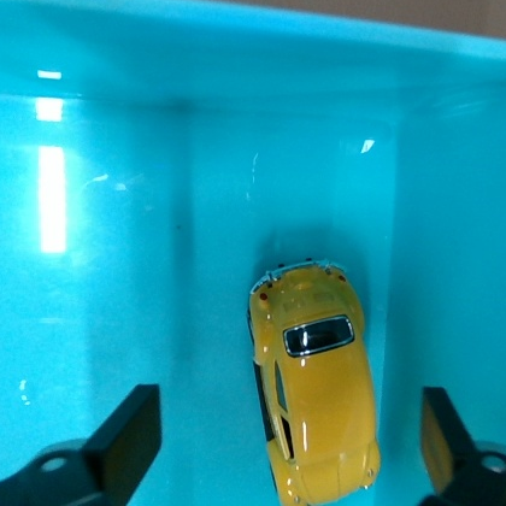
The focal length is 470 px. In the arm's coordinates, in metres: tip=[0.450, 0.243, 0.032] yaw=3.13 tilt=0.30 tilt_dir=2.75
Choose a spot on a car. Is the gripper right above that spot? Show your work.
Car: at (312, 398)
Where the gripper would land: (287, 386)
Error right in the picture ≈ 0.009 m
Error up in the picture ≈ -0.006 m
Picture right, in the arm's axes = (cos(yaw), sin(yaw)) = (cos(3.13), sin(3.13)) = (-1.000, 0.012)
Picture up, in the arm's axes = (-sin(yaw), cos(yaw)) = (-0.012, -1.000)
Move = error right * picture right + error up * picture up = 0.009 * (-1.000, 0.012) + (-0.006) * (-0.012, -1.000) = (-0.009, 0.006) m
New position = tip + move = (0.450, 0.243) + (-0.009, 0.006) = (0.441, 0.249) m
Distance to move = sqrt((-0.009)^2 + 0.006^2) = 0.011 m
Lined up (within 0.02 m)? 0.011 < 0.02, so yes
